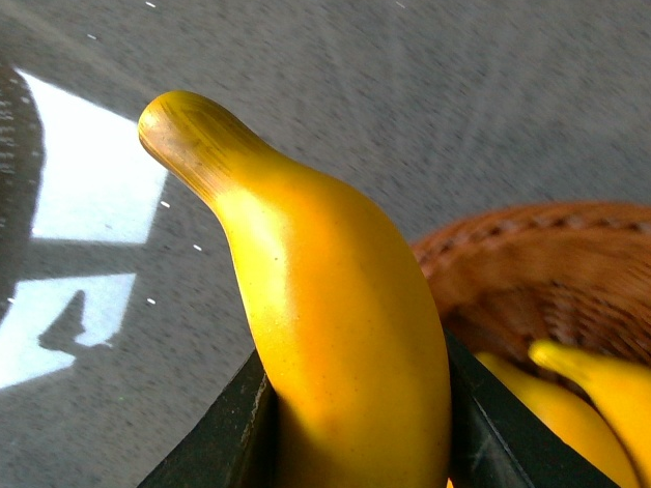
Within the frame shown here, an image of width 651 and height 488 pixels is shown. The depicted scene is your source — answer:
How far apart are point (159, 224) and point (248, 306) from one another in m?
0.226

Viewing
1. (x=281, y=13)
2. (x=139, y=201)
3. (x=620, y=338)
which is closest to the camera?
(x=620, y=338)

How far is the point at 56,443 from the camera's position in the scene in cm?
29.5

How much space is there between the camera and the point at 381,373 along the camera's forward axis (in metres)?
0.068

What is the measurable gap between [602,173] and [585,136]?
0.072 ft

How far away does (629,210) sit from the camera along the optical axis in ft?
0.517

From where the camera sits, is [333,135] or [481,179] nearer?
[481,179]

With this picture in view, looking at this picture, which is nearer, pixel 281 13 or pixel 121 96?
pixel 281 13

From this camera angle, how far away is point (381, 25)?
0.821 feet

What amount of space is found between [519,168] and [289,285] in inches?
7.72

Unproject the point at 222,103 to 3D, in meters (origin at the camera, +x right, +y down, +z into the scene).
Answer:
(-0.068, -0.093, 0.272)

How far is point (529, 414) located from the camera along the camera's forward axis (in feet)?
0.227

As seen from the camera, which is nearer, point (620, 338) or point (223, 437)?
point (223, 437)

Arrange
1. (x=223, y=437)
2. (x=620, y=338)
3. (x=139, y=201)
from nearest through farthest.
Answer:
(x=223, y=437) → (x=620, y=338) → (x=139, y=201)

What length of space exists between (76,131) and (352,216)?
0.300 meters

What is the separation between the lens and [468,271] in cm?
18.7

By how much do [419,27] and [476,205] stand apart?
11.2cm

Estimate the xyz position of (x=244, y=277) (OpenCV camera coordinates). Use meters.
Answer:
(-0.016, 0.006, 0.080)

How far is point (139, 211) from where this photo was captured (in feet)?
0.934

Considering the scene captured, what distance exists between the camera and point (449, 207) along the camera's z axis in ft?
0.766

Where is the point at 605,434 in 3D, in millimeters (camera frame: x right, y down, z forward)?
(120, 82, 174)

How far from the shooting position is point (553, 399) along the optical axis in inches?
7.07

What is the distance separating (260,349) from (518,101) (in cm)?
21.6
